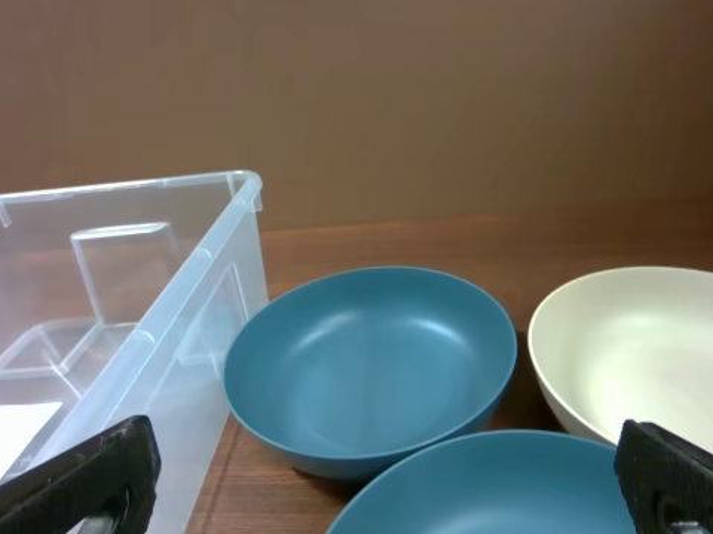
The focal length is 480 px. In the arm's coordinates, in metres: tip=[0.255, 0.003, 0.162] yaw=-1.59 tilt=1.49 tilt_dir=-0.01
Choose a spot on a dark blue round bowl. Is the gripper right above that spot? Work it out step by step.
Dark blue round bowl: at (372, 358)
Spot straight below the gripper: below the image
Offset right in the image ≈ -0.039 m
Offset up in the image ≈ 0.233 m
Image right, in the arm's axes = (cos(yaw), sin(yaw)) = (cos(-1.59), sin(-1.59)) = (-0.019, -1.000)
Image up, in the arm's axes = (-sin(yaw), cos(yaw)) = (1.000, -0.019)
Move = offset right * image right + offset up * image up = -0.039 * (-0.019, -1.000) + 0.233 * (1.000, -0.019) = (0.234, 0.035) m
New position = tip + move = (0.255, 0.003) + (0.234, 0.035) = (0.489, 0.038) m
Distance to move = sqrt(0.234^2 + 0.035^2) = 0.237 m
Lined up (within 0.02 m)? 0.237 >= 0.02, so no
